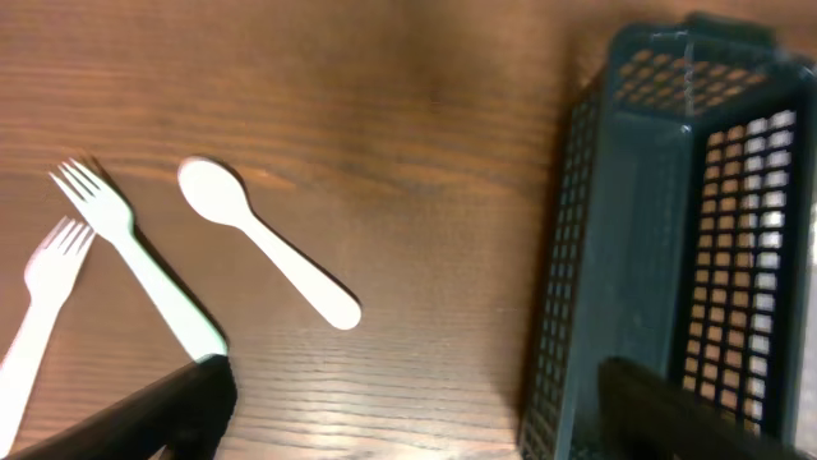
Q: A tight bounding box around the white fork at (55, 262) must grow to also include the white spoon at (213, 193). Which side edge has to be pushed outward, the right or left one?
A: Right.
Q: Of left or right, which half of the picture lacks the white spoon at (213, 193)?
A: Right.
